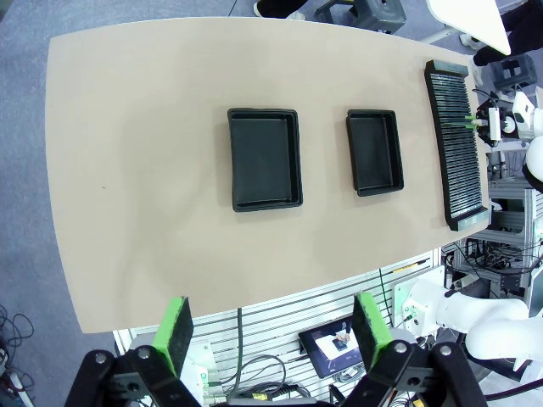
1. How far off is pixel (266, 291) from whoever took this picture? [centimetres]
61.0 cm
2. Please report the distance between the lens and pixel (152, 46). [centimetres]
49.9 cm
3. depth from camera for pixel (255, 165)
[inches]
23.0 in
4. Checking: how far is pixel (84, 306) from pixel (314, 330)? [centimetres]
59.6 cm
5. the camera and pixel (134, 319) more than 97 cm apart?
no
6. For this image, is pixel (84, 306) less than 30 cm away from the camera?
no
